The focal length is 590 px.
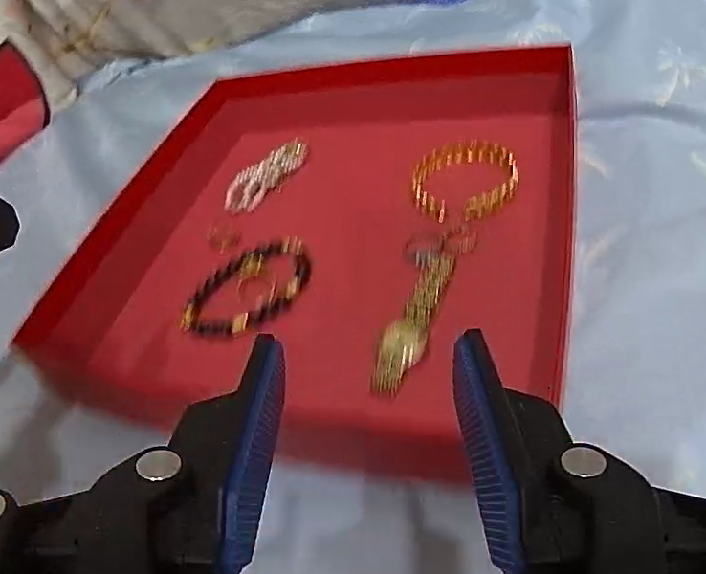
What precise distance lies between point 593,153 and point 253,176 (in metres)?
0.201

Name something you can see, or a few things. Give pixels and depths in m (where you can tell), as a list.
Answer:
- gold chain bracelet [463,181]
- gold watch [412,328]: 0.253 m
- red tray [135,222]: 0.329 m
- black bead bracelet [251,294]

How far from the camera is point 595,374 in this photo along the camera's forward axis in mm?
219

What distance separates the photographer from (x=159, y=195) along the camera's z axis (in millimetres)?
346

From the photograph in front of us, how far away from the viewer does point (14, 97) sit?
50.3 centimetres

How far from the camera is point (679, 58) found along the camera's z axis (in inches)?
11.88

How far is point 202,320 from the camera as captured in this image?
0.301 m

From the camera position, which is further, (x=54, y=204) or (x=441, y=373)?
(x=54, y=204)

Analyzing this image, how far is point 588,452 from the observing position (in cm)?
8.0

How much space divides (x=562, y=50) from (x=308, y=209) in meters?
0.173

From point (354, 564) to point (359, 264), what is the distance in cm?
15.1

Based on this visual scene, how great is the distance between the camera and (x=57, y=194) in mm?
434

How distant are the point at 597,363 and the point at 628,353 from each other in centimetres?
1.4

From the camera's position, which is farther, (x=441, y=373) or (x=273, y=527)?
(x=441, y=373)

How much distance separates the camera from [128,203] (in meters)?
0.324

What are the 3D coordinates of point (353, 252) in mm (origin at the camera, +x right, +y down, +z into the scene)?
(0, -18, 305)

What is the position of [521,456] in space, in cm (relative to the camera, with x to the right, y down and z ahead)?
(2.5, 2.6, 8.3)

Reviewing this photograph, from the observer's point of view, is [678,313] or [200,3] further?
[200,3]
